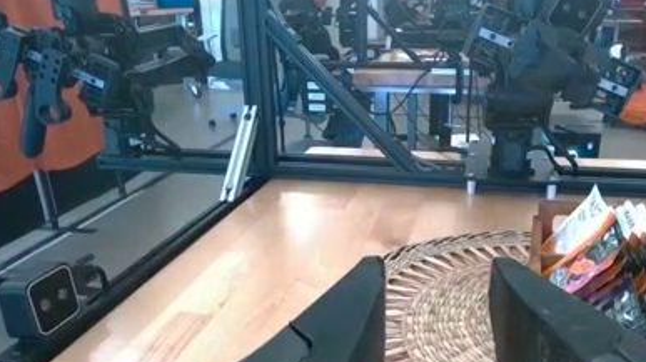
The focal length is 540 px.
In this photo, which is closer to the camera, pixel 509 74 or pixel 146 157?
pixel 509 74

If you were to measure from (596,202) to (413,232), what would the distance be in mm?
229

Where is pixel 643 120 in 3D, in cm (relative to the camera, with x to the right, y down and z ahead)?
(213.1, -40.5, 342.2)

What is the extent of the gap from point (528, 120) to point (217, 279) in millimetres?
446

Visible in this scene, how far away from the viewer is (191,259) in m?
0.574

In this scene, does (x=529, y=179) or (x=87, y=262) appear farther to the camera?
(x=529, y=179)

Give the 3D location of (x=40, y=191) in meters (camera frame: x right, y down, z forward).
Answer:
(-1.091, 0.042, 2.242)

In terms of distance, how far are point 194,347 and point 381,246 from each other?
0.229 m

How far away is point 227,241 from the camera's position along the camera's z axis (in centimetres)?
61.3

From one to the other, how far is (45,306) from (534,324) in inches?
17.45

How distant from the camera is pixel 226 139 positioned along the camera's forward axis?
0.855 meters

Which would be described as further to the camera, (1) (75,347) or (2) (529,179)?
(2) (529,179)

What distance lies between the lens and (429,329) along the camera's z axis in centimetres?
42.8

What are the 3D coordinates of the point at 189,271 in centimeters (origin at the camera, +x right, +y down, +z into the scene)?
(-13.0, 8.9, 55.1)

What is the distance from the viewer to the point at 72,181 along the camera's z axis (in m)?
2.372

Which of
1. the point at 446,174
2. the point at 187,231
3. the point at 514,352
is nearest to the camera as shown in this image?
the point at 514,352

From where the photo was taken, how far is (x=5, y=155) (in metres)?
2.096

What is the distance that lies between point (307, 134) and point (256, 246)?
35.7cm

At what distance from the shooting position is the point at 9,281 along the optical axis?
17.00 inches

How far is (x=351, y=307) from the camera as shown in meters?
0.082

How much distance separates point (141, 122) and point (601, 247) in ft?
1.985

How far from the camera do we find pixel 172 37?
0.751 m

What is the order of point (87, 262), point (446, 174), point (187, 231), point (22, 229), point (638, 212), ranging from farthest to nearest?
point (22, 229), point (446, 174), point (187, 231), point (87, 262), point (638, 212)
